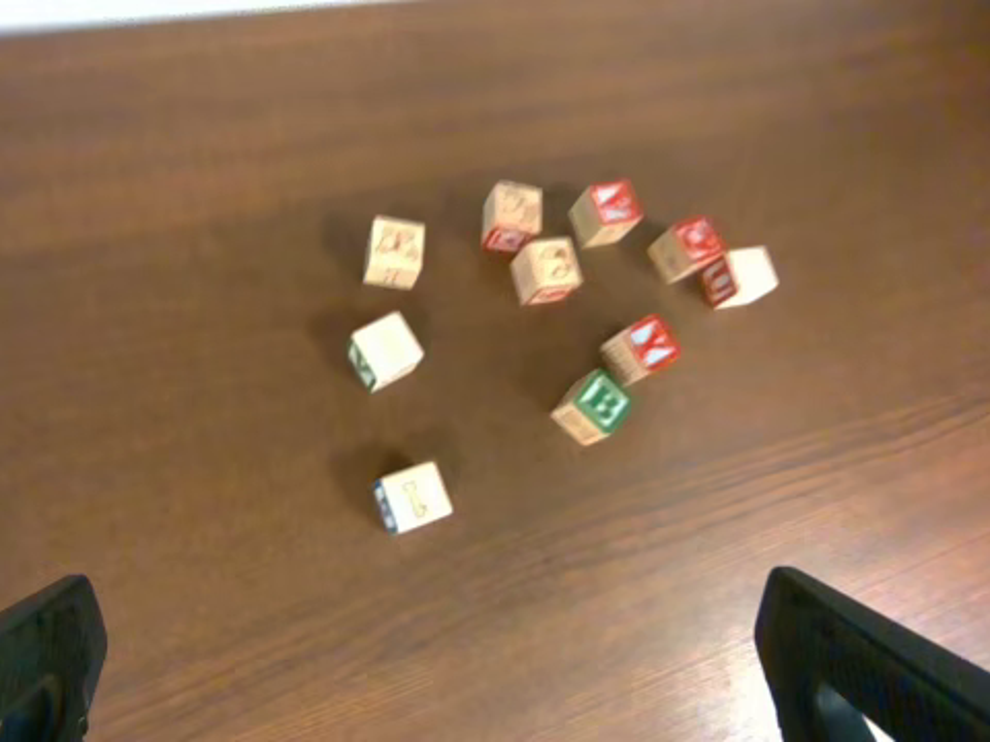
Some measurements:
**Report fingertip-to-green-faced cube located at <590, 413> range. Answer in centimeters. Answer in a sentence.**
The green-faced cube located at <590, 413> is located 31.3 centimeters from the end effector's fingertips.

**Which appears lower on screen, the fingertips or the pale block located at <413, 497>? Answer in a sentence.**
The fingertips are lower in the photo.

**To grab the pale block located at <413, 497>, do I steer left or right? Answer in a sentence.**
For alignment with the pale block located at <413, 497>, the direction of travel is left.

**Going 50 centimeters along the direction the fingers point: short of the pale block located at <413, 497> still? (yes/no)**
no

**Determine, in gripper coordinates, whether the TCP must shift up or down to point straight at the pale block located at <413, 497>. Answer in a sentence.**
For pointing at the pale block located at <413, 497>, the required vertical shift in the gripper frame is down.

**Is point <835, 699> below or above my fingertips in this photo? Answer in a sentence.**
In the photo, point <835, 699> is below the fingertips.

